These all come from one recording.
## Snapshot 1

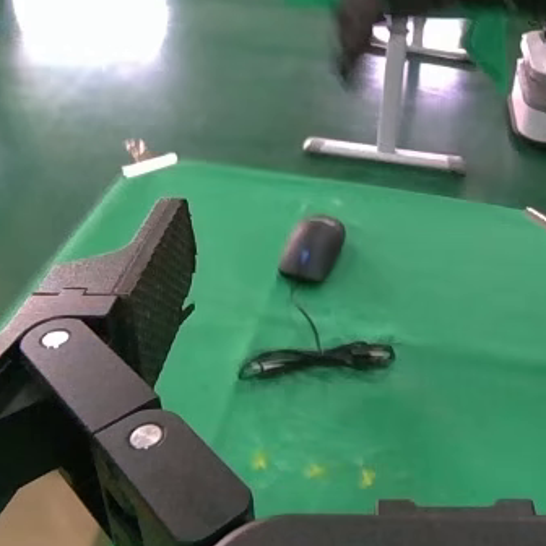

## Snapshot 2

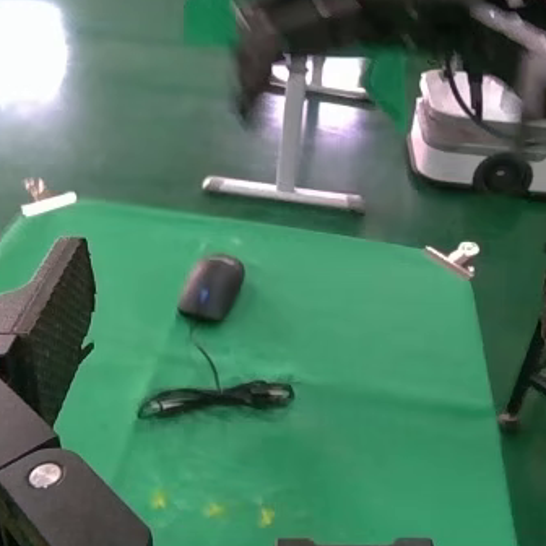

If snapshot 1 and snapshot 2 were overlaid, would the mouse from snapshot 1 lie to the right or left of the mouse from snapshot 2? right
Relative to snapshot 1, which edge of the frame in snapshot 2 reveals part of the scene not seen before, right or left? right
